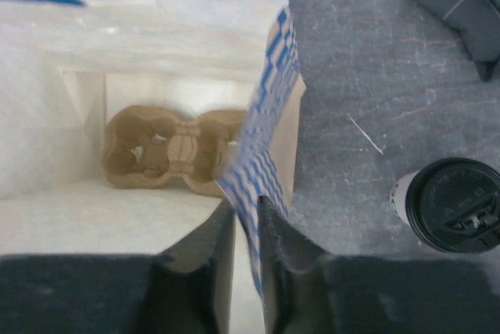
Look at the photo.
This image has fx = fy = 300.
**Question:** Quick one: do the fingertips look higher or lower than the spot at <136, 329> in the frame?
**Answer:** Higher.

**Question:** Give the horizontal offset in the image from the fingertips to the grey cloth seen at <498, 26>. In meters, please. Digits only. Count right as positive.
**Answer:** 0.291

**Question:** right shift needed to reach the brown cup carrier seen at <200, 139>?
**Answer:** No.

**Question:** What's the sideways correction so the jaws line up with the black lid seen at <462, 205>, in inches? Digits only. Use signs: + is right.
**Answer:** 7.5

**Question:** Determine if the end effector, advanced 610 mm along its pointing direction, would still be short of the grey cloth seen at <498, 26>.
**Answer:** No.

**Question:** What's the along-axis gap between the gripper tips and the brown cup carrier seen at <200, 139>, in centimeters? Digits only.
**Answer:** 17.7

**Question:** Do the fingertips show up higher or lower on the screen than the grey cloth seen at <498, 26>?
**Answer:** Lower.

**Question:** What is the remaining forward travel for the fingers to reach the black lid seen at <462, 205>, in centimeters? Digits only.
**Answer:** 6.0

